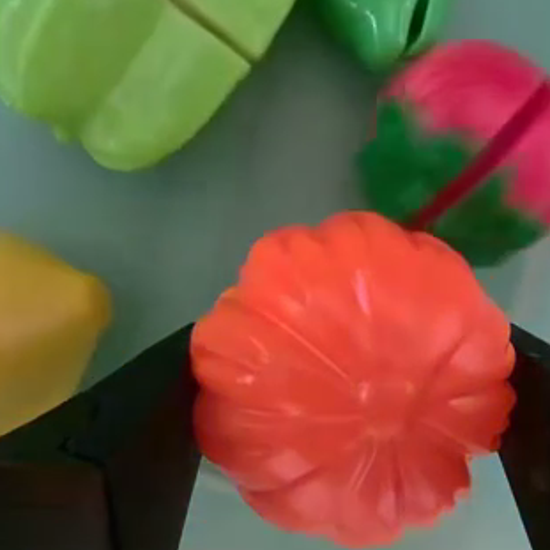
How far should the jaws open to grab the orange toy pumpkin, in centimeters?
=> 4.4
